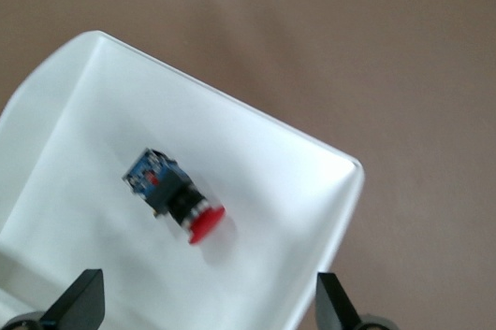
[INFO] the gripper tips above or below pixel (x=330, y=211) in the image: Below.
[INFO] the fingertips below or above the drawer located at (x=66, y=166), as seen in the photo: Below.
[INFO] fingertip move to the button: 1.5 inches left, 0.4 inches up and 4.8 inches forward.
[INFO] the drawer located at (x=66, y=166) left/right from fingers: 5.6 inches left.
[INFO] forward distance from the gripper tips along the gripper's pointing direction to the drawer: 6.7 inches.
